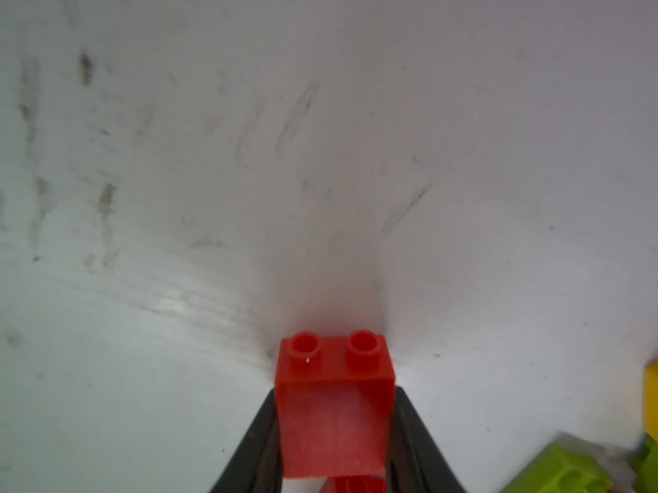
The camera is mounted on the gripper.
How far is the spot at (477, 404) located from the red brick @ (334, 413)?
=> Estimated: 68 millimeters.
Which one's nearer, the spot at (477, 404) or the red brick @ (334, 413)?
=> Closer: the red brick @ (334, 413)
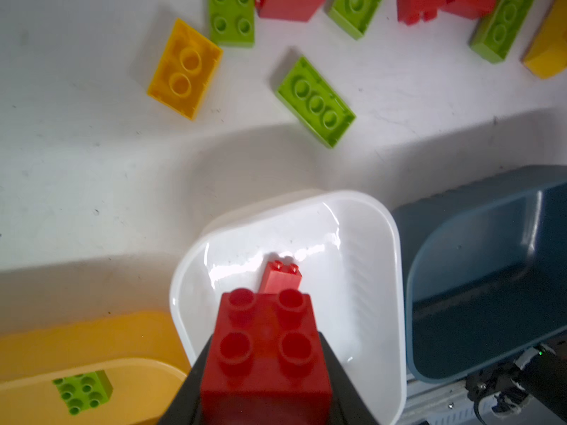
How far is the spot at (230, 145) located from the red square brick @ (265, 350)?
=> Estimated: 156 millimeters.
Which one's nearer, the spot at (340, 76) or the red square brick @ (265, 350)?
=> Closer: the red square brick @ (265, 350)
